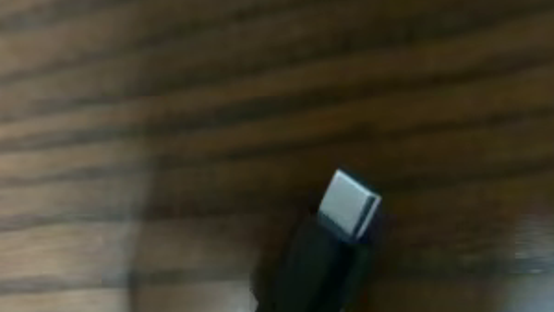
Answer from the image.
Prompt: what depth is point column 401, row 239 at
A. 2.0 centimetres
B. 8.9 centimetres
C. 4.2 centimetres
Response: B.

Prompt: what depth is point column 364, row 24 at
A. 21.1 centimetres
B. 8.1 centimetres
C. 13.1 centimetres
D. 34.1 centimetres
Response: B.

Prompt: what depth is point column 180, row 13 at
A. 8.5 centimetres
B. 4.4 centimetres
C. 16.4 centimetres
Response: A.

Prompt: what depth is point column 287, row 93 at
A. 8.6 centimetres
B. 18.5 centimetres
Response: A.

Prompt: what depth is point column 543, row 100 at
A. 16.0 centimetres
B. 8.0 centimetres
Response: B.

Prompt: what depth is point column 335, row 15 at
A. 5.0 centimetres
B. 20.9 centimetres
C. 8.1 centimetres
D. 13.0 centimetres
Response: C.

